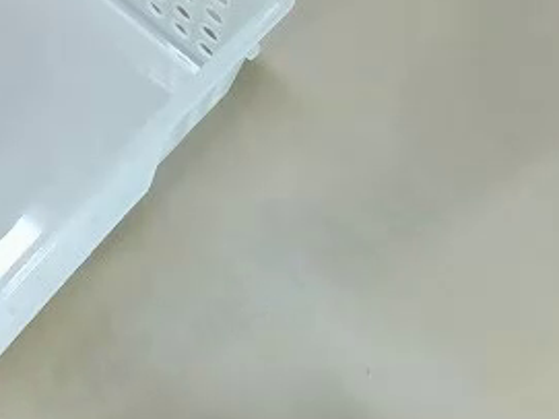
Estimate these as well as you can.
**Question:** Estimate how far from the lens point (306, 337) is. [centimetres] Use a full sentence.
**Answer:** Point (306, 337) appears at a camera distance of 25.9 cm.

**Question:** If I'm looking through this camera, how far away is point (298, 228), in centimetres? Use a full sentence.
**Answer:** The distance from the camera to point (298, 228) is 26.7 cm.

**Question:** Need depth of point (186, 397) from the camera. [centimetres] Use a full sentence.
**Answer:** Point (186, 397) is at a depth of 24.9 cm.

